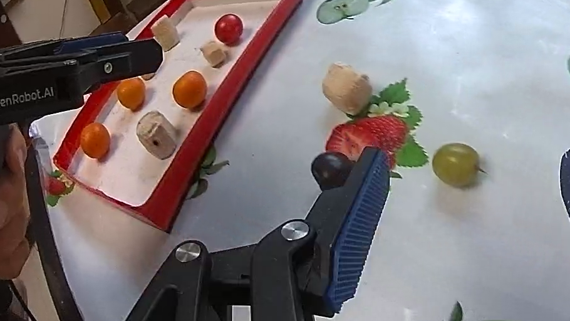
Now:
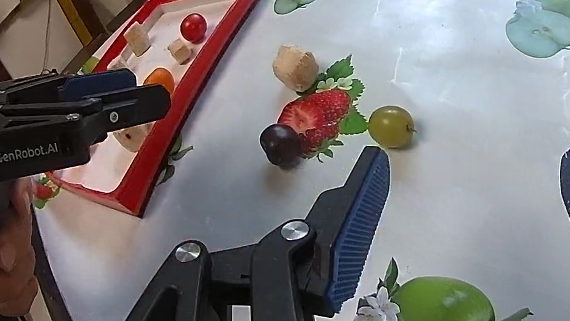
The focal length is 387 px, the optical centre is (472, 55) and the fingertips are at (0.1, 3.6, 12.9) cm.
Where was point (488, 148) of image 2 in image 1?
[553, 191]
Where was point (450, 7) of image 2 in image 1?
[509, 35]
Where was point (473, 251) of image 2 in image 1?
[537, 294]
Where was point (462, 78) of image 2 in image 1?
[525, 114]
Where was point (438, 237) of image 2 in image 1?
[503, 279]
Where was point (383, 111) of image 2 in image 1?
[450, 149]
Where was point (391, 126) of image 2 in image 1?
[458, 165]
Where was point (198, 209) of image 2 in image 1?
[235, 231]
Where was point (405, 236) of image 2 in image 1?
[471, 278]
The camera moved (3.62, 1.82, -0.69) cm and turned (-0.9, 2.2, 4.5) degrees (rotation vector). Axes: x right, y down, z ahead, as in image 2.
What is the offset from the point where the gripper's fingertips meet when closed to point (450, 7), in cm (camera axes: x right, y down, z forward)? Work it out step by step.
Same point in image 1: (509, 35)
Lens distortion: small
Corrected for the turn = (509, 35) rotated by (0.9, -2.2, -4.5) degrees = (492, 27)
Disparity in x = 492 − 450 = 42 px
Pixels from centre = 492 − 472 = 20 px
Depth = (focal length × move right − pixels from centre × move ahead) ÷ disparity = (387 × 3.62 − 20 × (-0.69)) ÷ 42 = (1400.94 − (-13.8)) ÷ 42 = 1414.74 ÷ 42 = 33.7 cm
Right of the camera = (x − centre x) × depth ÷ focal length = (450 − 472) × 33.7 ÷ 387 = -1.9 cm
Down from the camera = (y − centre y) × depth ÷ focal length = (7 − 55) × 33.7 ÷ 387 = -4.2 cm
Offset = (right, down, depth) − fingertips = (-1.9, -4.2, 33.7) − (0.1, 3.6, 12.9) = (-2.0, -7.8, 20.8) cm
Between the fingers? no
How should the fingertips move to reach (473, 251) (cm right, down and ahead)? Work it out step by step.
Same point in image 1: (537, 294)
Lens distortion: too large to triangulate
Estimated depth ≈ 17.7 cm
Right of the camera ≈ 0.0 cm
Down from the camera ≈ 9.9 cm
Offset = (right, down, depth) − fingertips = (0.0, 9.9, 17.7) − (0.1, 3.6, 12.9) = (-0.1, 6.3, 4.8) cm
Between the fingers? no
